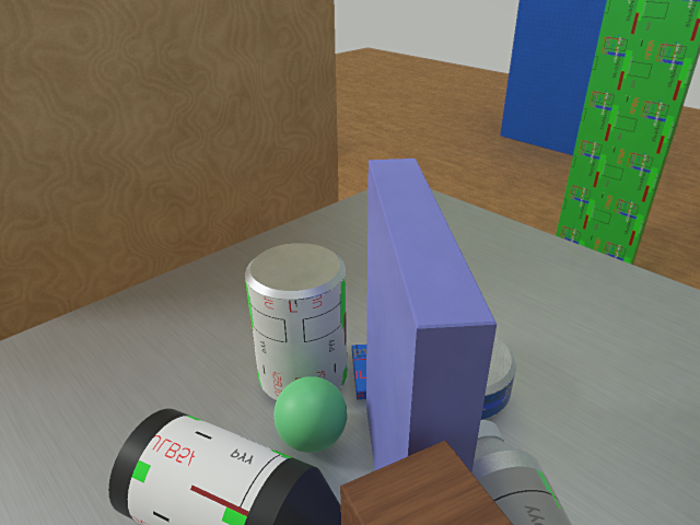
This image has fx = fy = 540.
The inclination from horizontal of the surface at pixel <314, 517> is 35°.
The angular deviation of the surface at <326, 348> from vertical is 0°.
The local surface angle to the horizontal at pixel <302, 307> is 90°.
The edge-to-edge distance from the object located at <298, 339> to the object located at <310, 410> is 4 millimeters.
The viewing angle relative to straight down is 58°.
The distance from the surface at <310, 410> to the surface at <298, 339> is 52 millimeters.
